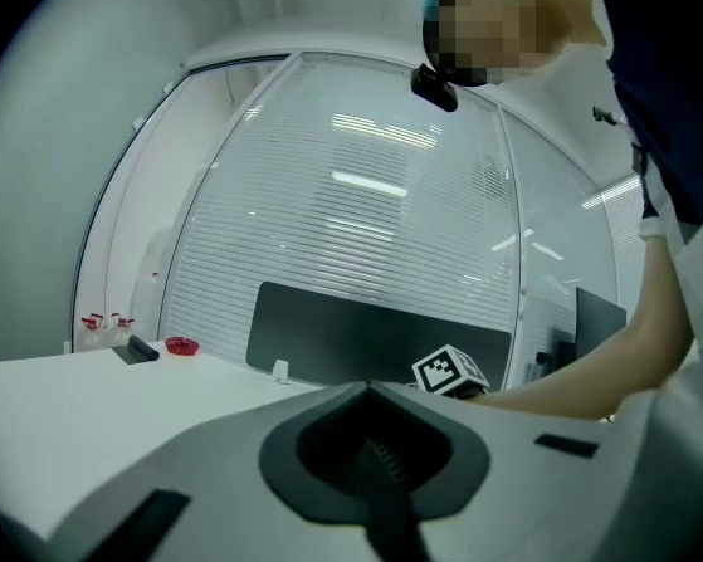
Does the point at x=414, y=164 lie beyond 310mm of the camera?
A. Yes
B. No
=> A
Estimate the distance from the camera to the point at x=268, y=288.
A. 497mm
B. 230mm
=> A
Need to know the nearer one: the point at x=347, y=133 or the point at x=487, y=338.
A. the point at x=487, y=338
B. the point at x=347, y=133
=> A
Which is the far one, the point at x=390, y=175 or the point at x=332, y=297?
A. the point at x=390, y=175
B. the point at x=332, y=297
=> A
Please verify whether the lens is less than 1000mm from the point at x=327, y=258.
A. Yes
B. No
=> A
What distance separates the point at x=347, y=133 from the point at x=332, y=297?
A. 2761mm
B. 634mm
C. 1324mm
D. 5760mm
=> B
